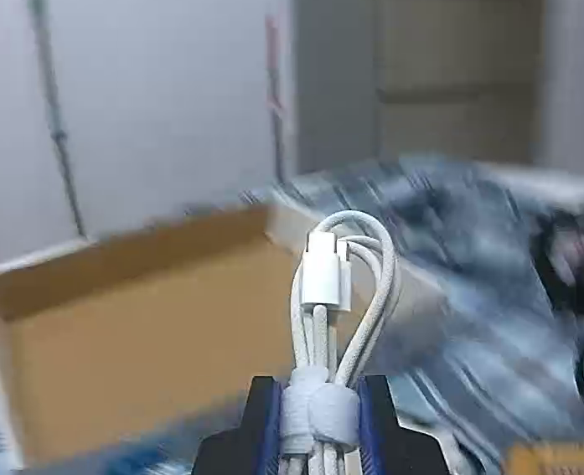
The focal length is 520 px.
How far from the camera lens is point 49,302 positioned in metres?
0.336

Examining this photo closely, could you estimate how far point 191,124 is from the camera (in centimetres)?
142.5

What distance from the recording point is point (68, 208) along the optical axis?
1350 millimetres

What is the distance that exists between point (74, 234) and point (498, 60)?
4.058ft

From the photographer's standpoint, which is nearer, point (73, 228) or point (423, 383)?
point (423, 383)

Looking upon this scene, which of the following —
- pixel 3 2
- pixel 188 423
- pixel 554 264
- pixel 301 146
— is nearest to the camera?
pixel 554 264

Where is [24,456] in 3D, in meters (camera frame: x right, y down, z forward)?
(-0.116, 0.092, 0.185)

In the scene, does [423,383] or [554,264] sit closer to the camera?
[554,264]

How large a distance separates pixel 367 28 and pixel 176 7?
547mm

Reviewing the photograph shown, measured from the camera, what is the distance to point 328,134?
4.550ft

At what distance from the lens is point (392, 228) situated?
0.437 metres

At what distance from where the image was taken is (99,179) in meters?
1.359

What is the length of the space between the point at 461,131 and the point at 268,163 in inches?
24.11

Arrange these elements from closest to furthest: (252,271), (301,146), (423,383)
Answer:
(423,383)
(252,271)
(301,146)

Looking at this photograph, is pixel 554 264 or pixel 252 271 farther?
pixel 252 271

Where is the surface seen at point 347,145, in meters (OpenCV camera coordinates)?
(0.140, -0.236, 1.298)

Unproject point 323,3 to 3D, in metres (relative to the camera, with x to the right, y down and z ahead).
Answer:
(0.074, -0.605, 1.234)

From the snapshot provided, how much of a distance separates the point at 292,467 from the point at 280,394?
18 mm

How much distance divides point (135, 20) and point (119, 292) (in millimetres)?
1122

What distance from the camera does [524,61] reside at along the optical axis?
120.2 centimetres

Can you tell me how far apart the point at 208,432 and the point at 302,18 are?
1.358 metres

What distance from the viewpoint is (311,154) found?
152.5 cm

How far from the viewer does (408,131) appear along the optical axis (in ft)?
3.766
